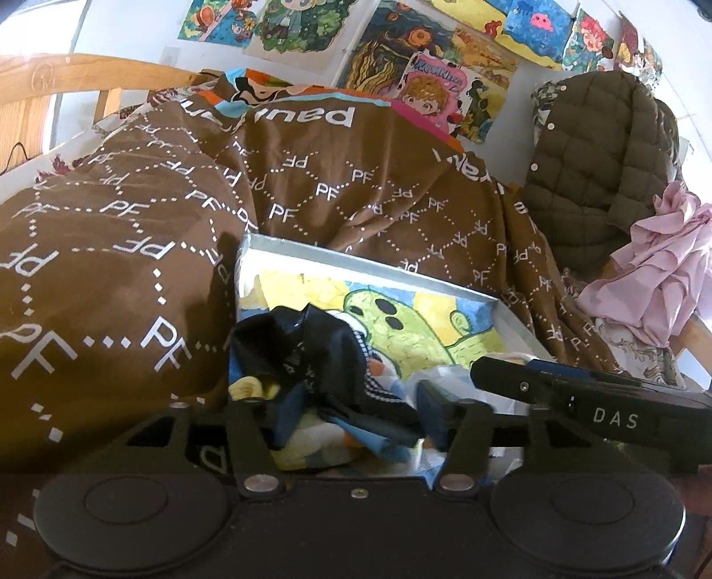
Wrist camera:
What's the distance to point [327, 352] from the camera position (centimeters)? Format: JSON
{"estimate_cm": 15.0}
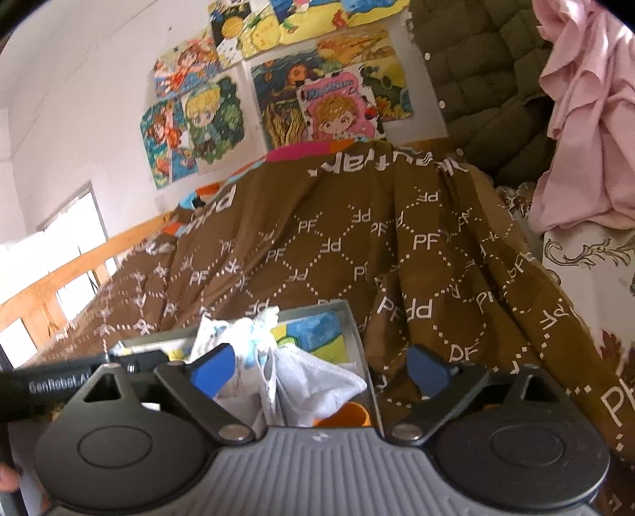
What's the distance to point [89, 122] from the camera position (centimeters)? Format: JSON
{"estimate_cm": 103.6}
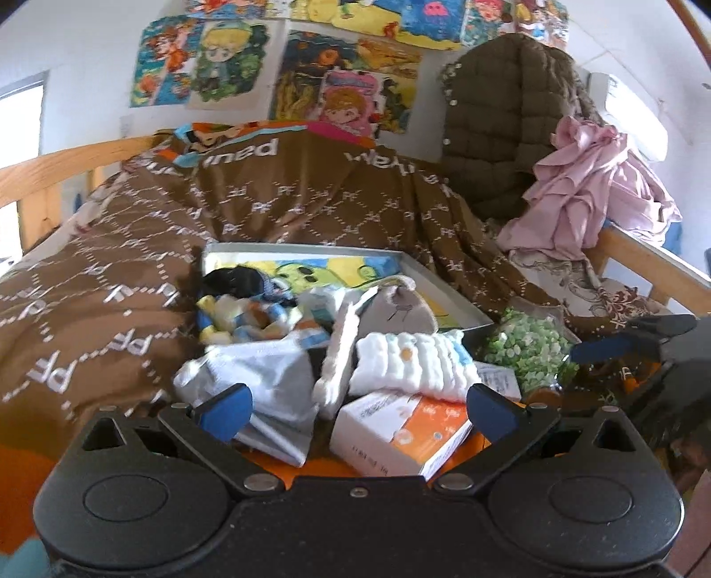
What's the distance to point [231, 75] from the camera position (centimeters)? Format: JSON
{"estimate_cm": 91.1}
